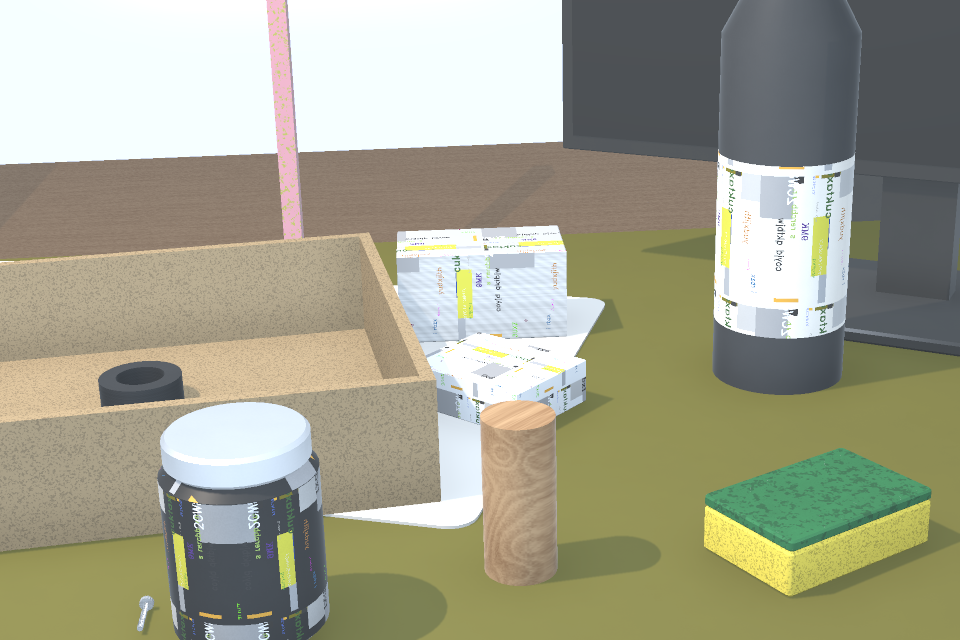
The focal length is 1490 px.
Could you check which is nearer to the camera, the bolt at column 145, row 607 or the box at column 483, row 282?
the bolt
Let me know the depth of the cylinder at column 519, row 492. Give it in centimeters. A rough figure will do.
74 centimeters
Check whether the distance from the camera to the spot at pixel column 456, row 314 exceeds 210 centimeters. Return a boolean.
false
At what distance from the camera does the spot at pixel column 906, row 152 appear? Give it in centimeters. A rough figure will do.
110 centimeters
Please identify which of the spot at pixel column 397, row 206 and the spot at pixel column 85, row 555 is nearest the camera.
the spot at pixel column 85, row 555
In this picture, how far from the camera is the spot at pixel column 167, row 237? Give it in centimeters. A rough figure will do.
445 centimeters
